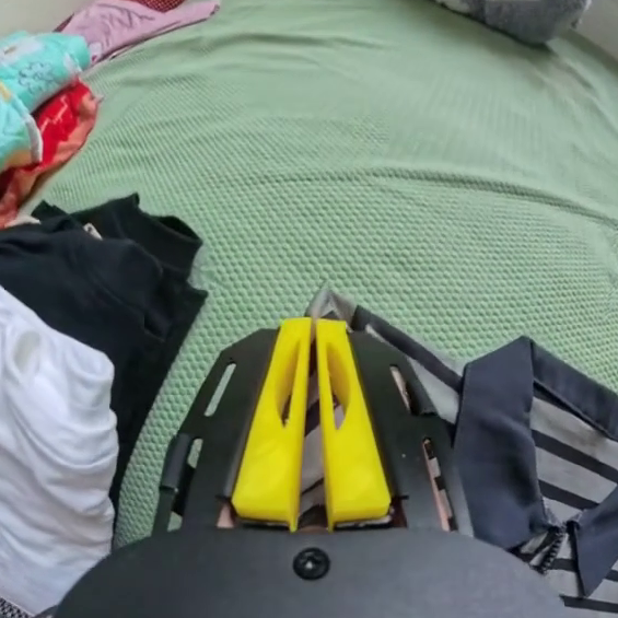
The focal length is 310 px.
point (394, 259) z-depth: 0.231 meters.
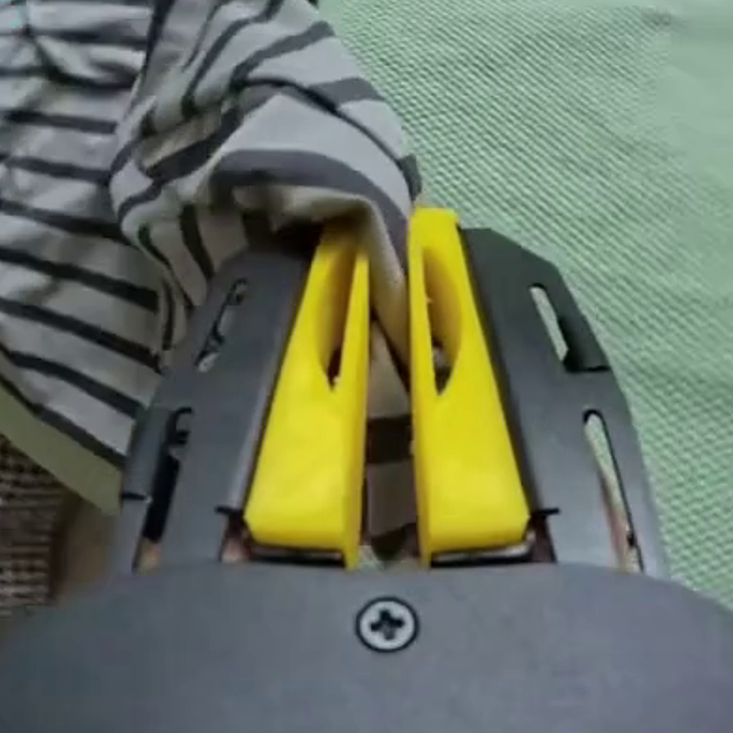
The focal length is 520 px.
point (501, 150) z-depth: 0.327 meters.
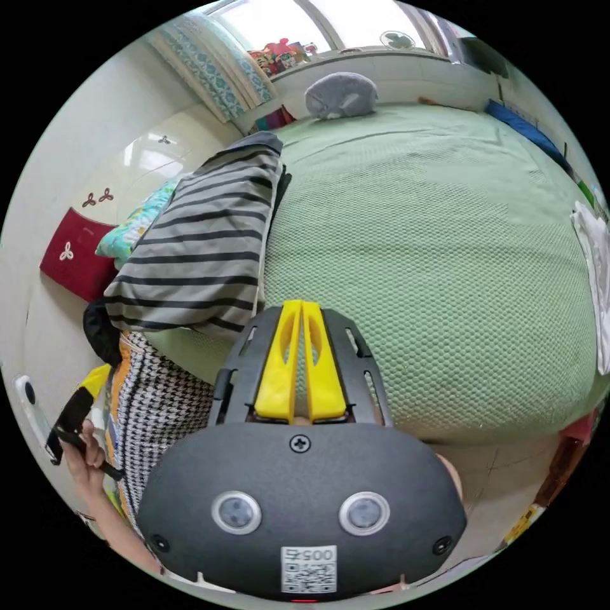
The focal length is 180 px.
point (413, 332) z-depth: 0.165 meters.
